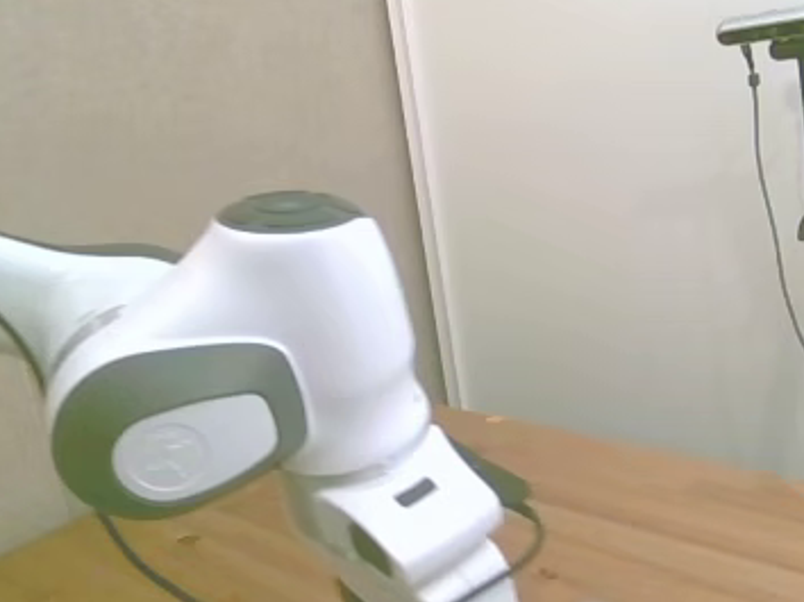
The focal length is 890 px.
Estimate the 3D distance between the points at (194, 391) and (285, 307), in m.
0.056
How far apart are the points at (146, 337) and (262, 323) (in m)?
0.051
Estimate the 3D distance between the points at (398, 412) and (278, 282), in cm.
9.9
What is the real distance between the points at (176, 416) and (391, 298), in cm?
11.8
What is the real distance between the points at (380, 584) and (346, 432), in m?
0.114
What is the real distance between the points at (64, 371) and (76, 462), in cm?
5.0
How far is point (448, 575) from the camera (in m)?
0.450
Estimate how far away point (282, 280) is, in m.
0.416
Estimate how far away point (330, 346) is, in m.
0.431
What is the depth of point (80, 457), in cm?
39.6
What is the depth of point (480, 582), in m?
0.456
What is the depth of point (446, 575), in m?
0.449
